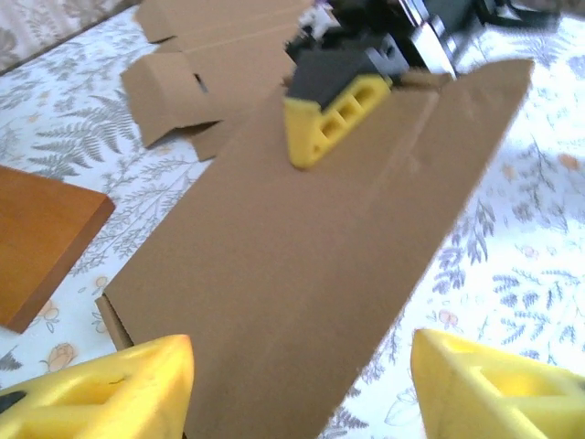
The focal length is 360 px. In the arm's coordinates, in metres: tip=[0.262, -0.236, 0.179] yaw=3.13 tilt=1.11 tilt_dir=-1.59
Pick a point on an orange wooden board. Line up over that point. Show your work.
Orange wooden board: pixel (51, 219)
Spot straight below the gripper: (300, 389)
Error right in the picture ≈ -0.201 m
Error up in the picture ≈ 0.150 m
Picture right, in the arm's axes = (cos(yaw), sin(yaw)) = (cos(3.13), sin(3.13)) = (-1.000, 0.012)
Picture up, in the arm's axes = (-sin(yaw), cos(yaw)) = (-0.012, -1.000)
Move = error right * picture right + error up * picture up = -0.201 * (-1.000, 0.012) + 0.150 * (-0.012, -1.000) = (0.199, -0.152) m
Target = tip + move = (0.262, -0.236) + (0.199, -0.152) = (0.461, -0.388) m
Length of the move = sqrt(0.199^2 + (-0.152)^2) = 0.250 m
Lined up already (within 0.02 m)? 0.250 >= 0.02, so no
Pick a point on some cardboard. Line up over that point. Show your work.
Cardboard: pixel (285, 267)
Spot straight below the gripper: (300, 389)
Error right in the picture ≈ -0.007 m
Error up in the picture ≈ 0.054 m
Picture right, in the arm's axes = (cos(yaw), sin(yaw)) = (cos(3.13), sin(3.13)) = (-1.000, 0.012)
Picture up, in the arm's axes = (-sin(yaw), cos(yaw)) = (-0.012, -1.000)
Move = error right * picture right + error up * picture up = -0.007 * (-1.000, 0.012) + 0.054 * (-0.012, -1.000) = (0.006, -0.054) m
Target = tip + move = (0.262, -0.236) + (0.006, -0.054) = (0.268, -0.290) m
Length of the move = sqrt(0.006^2 + (-0.054)^2) = 0.054 m
Lined up already (within 0.02 m)? 0.054 >= 0.02, so no
